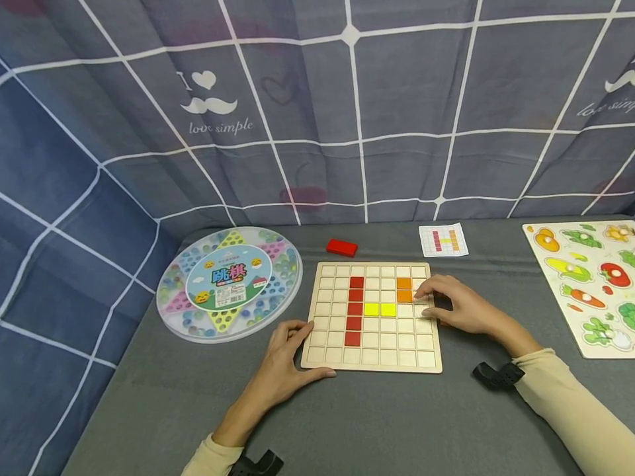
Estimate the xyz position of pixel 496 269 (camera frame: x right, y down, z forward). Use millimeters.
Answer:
(343, 67, 551)

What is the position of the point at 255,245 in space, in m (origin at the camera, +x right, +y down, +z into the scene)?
(-0.131, 0.019, 0.676)

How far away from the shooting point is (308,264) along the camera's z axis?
62.8cm

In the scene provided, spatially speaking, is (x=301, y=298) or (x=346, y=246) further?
(x=346, y=246)

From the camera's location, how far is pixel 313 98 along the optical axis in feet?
1.478

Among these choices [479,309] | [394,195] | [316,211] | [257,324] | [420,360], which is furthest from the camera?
[316,211]

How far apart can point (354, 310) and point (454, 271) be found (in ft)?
0.691

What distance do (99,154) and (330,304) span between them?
0.505 meters

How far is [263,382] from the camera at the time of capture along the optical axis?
0.440m

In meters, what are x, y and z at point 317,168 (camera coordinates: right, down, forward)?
(0.001, -0.146, 0.578)

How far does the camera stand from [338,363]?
48.6 cm

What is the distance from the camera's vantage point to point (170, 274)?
66.5 cm

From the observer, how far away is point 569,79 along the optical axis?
1.286 ft

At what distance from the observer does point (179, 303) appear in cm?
60.9

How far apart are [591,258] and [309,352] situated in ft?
1.816

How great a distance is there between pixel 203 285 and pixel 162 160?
271mm

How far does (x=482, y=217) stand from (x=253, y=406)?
0.583 m

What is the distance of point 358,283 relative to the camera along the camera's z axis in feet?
1.904

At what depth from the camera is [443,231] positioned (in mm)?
631

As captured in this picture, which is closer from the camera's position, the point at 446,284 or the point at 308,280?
the point at 446,284

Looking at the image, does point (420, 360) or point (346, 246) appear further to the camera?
point (346, 246)

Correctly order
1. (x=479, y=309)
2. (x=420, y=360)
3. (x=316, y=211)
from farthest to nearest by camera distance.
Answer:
(x=316, y=211), (x=420, y=360), (x=479, y=309)

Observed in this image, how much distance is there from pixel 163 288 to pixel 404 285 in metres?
0.473
